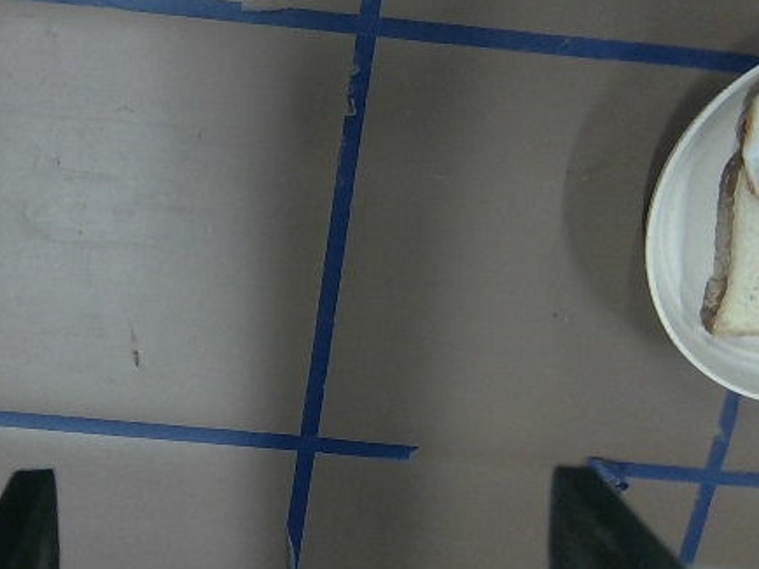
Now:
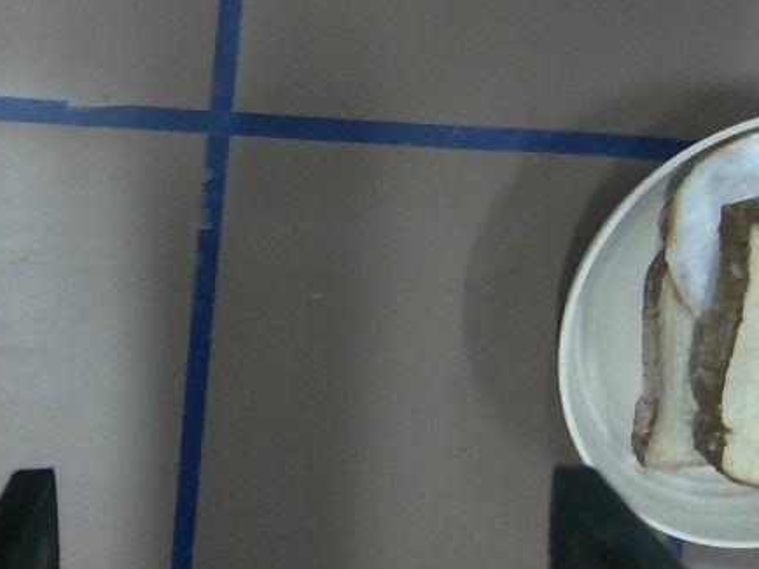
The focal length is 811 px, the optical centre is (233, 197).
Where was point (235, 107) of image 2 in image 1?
[381, 13]
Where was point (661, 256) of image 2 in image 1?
[738, 154]
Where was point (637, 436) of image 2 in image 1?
[706, 309]
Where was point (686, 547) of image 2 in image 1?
[742, 413]
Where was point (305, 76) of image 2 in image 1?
out of view
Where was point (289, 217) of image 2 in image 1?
[421, 109]
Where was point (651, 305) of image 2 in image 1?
[726, 196]
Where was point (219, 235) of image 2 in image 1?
[362, 121]
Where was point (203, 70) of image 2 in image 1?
out of view
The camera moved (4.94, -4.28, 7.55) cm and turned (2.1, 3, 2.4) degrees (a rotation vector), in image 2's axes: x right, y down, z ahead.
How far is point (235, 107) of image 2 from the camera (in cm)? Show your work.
Match in image 1: (381, 13)
Lens distortion: small
With the camera's turn undone = (381, 13) rotated by (-2.1, -3, -2.4) degrees = (329, 40)
Shift in x = 329 - 235 = 94 px
Pixels from centre = 329 - 233 = 96 px
Depth = (focal length * move right - pixels from centre * move ahead) / shift = (811 * 4.94 - 96 * 7.55) / 94 = (4006.34 - 724.8) / 94 = 3281.54 / 94 = 34.9 cm
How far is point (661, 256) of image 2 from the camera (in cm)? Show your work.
Match in image 1: (738, 154)
Lens distortion: small
With the camera's turn undone = (738, 154) rotated by (-2.1, -3, -2.4) degrees = (679, 165)
Shift in y = 165 - 256 = -91 px
Pixels from centre = 165 - 197 = -32 px
Depth = (focal length * move down - pixels from centre * move ahead) / shift = (811 * (-4.28) - (-32) * 7.55) / (-91) = (-3471.08 - (-241.6)) / (-91) = -3229.48 / (-91) = 35.5 cm
